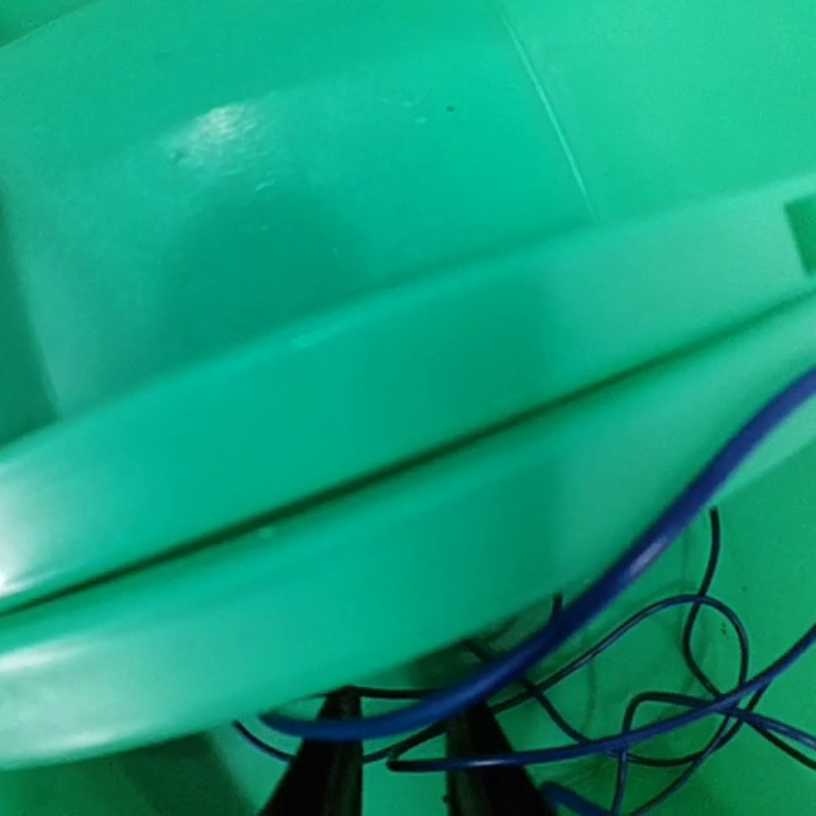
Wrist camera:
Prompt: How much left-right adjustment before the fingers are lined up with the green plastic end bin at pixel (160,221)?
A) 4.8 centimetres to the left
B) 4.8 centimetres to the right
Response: A

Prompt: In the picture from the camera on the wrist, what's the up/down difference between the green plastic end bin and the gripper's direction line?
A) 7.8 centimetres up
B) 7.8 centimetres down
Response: A

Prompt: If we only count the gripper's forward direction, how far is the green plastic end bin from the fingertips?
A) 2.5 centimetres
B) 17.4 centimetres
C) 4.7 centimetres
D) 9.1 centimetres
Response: C

